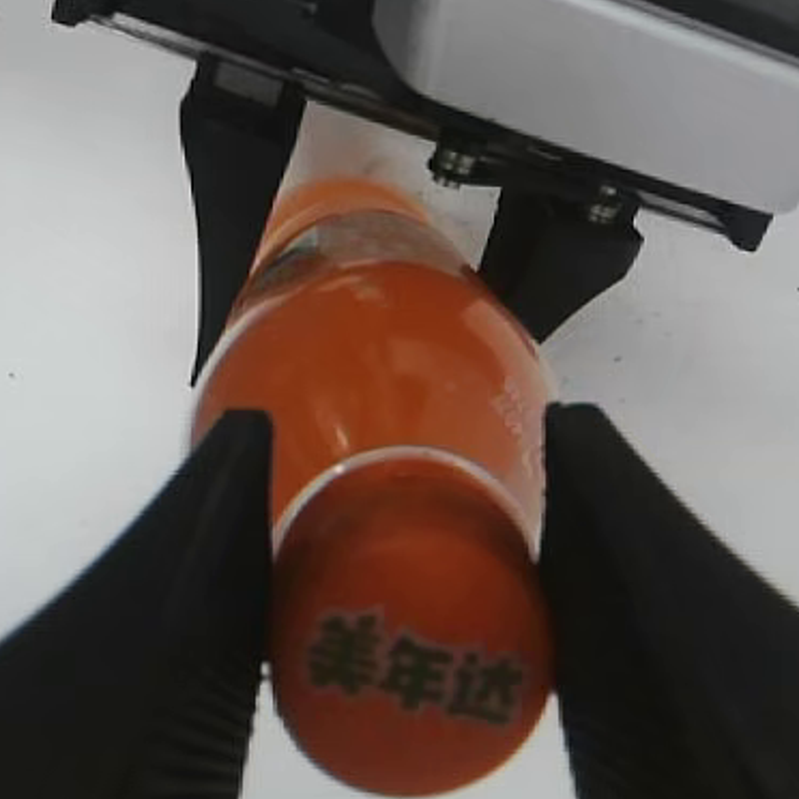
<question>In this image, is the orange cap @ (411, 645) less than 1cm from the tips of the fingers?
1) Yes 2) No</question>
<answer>2)</answer>
